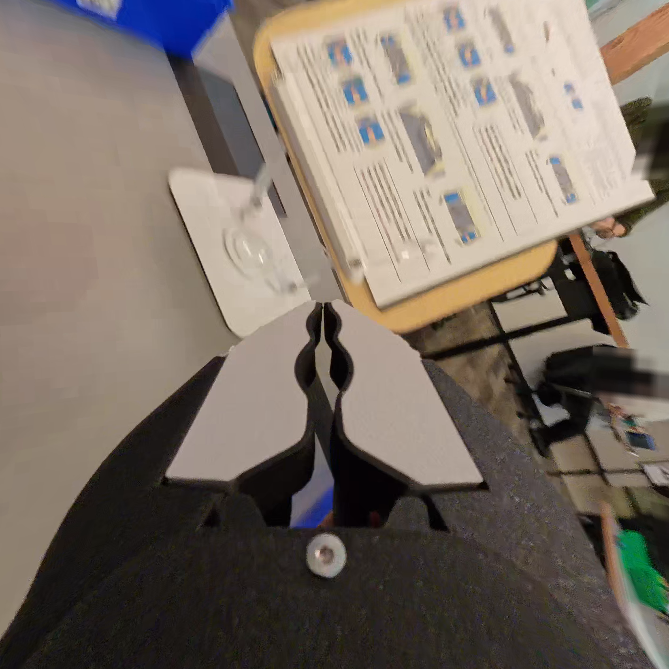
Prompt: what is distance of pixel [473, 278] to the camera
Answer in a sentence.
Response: That's 340 millimeters.

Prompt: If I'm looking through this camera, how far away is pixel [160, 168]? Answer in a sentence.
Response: Pixel [160, 168] sits about 386 millimeters away.

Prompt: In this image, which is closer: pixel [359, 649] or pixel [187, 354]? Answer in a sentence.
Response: Pixel [359, 649] is closer to the camera.

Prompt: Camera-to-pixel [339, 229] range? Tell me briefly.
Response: Maybe 303 millimeters.

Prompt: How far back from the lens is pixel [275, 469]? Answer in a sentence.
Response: It's roughly 67 millimeters from the lens.

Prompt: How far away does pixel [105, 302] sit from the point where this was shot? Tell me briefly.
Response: About 297 millimeters from the camera.

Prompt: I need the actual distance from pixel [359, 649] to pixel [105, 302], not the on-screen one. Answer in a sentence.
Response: I get 343 millimeters.

